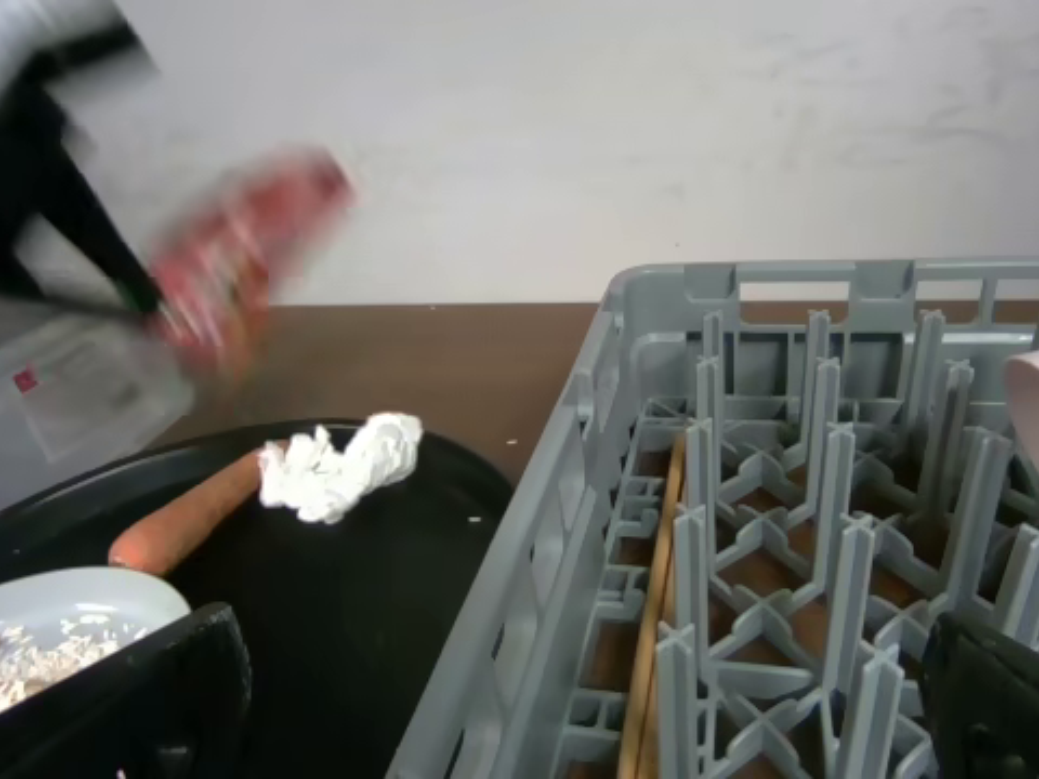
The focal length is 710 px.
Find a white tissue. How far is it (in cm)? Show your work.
Position in the image: (317, 479)
Edges: (260, 489), (417, 455)
Size in the image = √((417 - 260)² + (489 - 455)²) = 161 px
Physical size ≈ 9.5 cm
Depth = focal length · physical size / size in the image = 710 · 9.5 / 161 = 41.9 cm
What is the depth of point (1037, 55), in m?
0.481
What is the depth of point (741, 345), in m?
0.427
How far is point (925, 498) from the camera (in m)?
0.333
